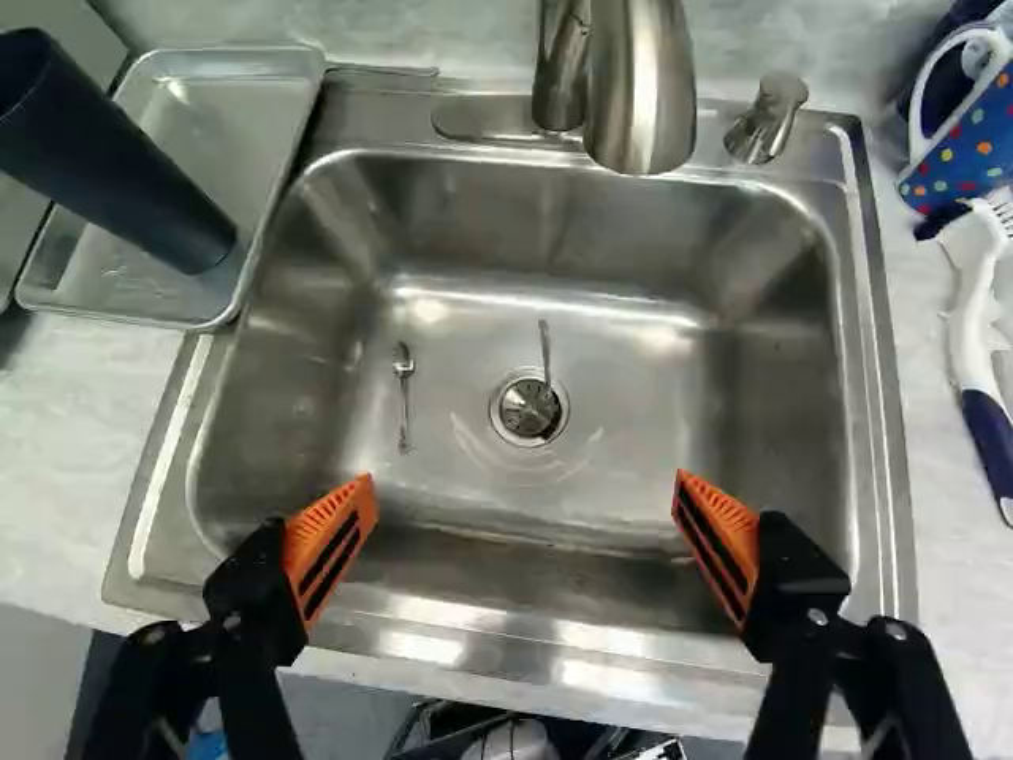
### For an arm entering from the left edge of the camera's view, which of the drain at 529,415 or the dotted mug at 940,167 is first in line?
The drain

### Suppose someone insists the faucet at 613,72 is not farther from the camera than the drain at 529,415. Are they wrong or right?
Right

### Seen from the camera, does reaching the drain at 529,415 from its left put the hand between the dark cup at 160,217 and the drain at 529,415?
Yes

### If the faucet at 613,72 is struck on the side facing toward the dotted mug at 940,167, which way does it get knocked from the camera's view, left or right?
Left

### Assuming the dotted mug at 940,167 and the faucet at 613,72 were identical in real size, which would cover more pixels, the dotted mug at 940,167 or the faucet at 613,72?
The faucet

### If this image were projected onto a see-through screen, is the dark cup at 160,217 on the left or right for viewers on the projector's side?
Left

